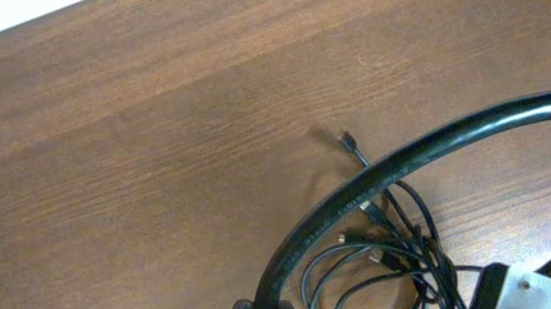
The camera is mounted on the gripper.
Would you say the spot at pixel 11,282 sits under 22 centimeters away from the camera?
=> no
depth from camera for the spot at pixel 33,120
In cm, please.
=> 46.5 centimeters
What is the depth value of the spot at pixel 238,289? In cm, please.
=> 42.5 centimeters
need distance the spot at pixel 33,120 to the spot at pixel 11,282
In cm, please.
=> 18.6 centimeters
